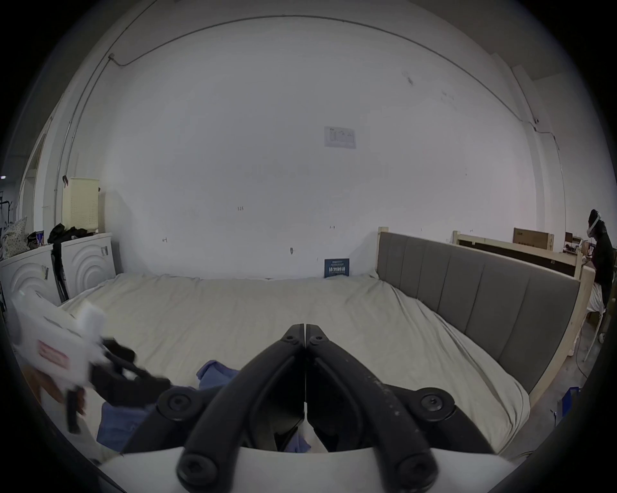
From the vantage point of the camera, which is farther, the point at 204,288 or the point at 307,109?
the point at 307,109

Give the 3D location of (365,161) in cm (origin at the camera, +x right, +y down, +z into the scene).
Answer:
(40.4, -61.0, 116.6)

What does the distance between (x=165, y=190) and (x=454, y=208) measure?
2.418m

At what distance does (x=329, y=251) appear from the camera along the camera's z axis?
1.238 metres

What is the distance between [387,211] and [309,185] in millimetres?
588

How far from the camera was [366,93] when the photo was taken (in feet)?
3.516

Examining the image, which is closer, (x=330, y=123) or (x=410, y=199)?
(x=330, y=123)

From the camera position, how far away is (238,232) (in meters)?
1.162

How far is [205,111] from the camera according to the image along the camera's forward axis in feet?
3.242

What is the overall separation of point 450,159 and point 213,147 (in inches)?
78.35

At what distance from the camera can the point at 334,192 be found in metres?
1.182

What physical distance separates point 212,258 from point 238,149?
0.777m

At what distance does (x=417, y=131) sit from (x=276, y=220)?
1379 mm

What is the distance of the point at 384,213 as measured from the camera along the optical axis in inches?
48.60

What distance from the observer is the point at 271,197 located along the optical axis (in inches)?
45.31

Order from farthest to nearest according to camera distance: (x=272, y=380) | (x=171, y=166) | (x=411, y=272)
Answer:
(x=171, y=166)
(x=411, y=272)
(x=272, y=380)

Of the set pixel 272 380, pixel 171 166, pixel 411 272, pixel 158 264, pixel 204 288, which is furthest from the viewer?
pixel 158 264

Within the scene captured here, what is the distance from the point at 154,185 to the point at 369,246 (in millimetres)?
1727

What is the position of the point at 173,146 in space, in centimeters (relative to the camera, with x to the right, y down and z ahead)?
(-104.0, -77.5, 100.8)

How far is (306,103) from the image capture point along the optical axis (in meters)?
1.057

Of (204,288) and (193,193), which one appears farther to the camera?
(193,193)

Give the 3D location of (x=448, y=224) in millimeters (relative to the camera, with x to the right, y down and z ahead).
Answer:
(1242, -198, 1303)

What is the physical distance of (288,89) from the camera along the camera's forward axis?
40.26 inches
